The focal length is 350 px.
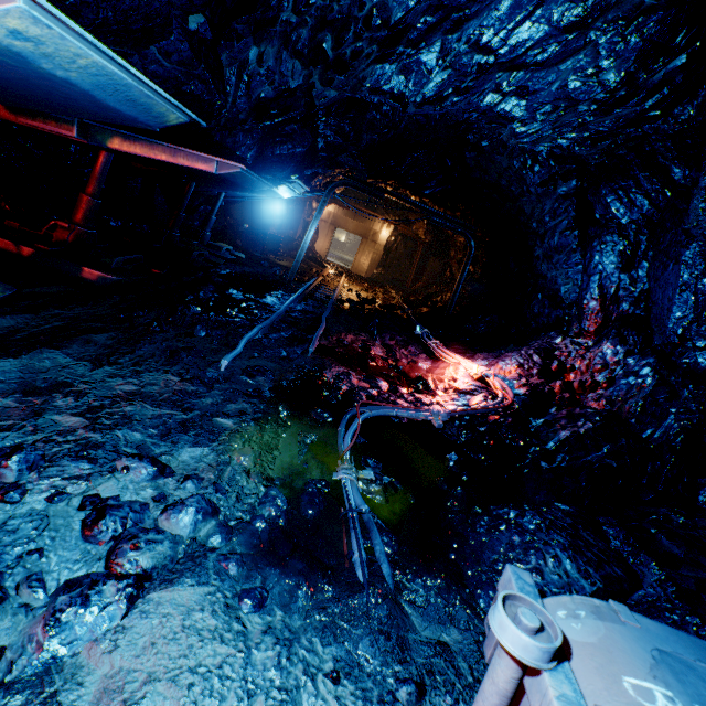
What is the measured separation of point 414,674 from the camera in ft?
5.71

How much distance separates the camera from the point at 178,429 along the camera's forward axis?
111 inches

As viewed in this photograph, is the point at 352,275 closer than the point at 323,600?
No

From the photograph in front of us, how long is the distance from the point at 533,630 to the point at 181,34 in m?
4.29

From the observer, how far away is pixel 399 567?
7.91ft

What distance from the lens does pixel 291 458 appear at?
314 cm

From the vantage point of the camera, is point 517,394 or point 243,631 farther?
point 517,394

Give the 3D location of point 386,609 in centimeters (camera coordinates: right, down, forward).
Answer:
(19, 148, 204)

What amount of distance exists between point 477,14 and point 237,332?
4.37m

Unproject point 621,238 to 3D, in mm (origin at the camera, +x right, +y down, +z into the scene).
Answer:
(4167, -1771, 5477)

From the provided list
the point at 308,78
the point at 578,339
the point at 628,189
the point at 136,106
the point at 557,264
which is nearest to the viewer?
the point at 136,106

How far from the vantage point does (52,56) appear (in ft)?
6.12

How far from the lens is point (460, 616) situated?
219 cm

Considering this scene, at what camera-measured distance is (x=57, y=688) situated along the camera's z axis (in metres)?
1.29

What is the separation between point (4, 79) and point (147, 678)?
11.4ft

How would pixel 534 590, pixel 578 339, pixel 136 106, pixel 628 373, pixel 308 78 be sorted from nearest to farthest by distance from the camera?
1. pixel 534 590
2. pixel 136 106
3. pixel 308 78
4. pixel 628 373
5. pixel 578 339

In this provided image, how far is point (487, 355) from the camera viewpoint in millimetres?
7418

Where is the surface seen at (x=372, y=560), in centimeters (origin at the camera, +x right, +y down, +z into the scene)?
(13, 142, 242)

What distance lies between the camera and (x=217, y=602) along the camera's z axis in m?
1.72

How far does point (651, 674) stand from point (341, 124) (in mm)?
7947

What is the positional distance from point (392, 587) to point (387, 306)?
37.5 feet

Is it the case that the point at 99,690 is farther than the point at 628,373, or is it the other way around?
the point at 628,373

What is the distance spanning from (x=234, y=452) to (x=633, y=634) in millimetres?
2574
